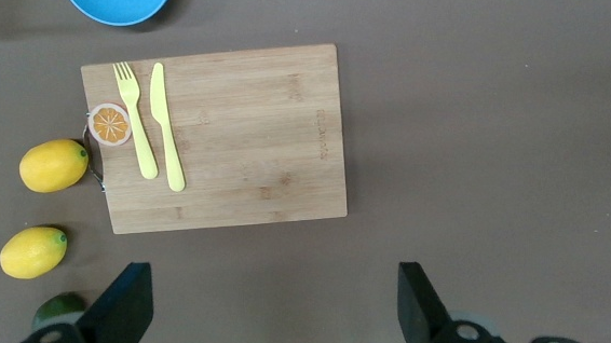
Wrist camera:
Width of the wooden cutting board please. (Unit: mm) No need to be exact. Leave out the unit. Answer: 326
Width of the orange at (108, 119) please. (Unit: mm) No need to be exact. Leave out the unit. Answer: 56
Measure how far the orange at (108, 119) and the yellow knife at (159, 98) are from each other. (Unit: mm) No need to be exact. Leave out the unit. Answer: 74
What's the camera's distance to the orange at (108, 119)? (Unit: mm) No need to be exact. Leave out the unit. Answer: 549
